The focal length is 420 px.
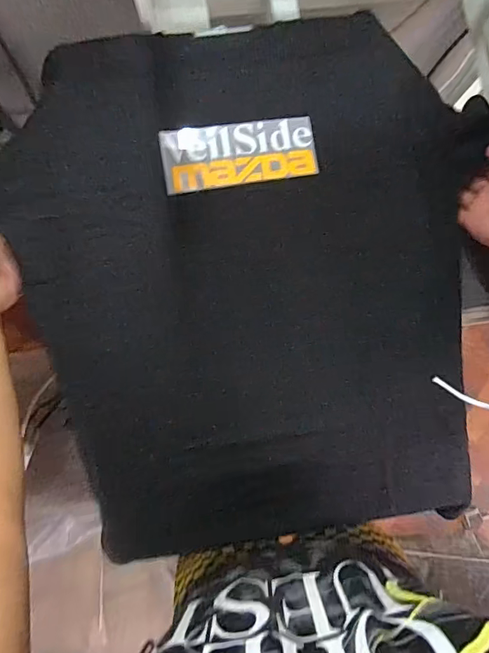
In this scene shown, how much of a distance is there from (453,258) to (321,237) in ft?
0.593

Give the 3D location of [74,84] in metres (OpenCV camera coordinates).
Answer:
(-0.209, -0.298, 0.506)

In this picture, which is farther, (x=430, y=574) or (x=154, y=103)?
(x=430, y=574)

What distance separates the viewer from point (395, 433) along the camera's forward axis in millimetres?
490

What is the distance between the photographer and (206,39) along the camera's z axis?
1.657 ft

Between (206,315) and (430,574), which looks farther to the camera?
(430,574)

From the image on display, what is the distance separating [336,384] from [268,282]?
145mm

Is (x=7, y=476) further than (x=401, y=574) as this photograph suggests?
No

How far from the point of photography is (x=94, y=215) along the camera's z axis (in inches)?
19.59

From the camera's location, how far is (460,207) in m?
0.530

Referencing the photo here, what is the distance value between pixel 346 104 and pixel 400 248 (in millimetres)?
181

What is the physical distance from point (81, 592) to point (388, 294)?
93.4 cm

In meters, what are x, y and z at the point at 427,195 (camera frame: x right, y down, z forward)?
(0.224, -0.160, 0.499)

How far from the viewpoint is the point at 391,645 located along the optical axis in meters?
0.251

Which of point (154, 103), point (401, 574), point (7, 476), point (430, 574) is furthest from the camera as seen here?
point (430, 574)

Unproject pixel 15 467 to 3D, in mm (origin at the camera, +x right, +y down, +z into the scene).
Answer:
(-181, 111, 349)

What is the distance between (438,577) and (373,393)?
119.8 centimetres

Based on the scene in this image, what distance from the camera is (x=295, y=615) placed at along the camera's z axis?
1.038 ft

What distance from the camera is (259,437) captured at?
0.491 metres

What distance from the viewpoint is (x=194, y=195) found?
1.555ft

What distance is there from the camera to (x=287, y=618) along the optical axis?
31.4 cm

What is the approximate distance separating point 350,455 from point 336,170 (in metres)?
0.326

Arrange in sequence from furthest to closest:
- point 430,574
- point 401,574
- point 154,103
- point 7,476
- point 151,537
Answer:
point 430,574 → point 401,574 → point 154,103 → point 151,537 → point 7,476
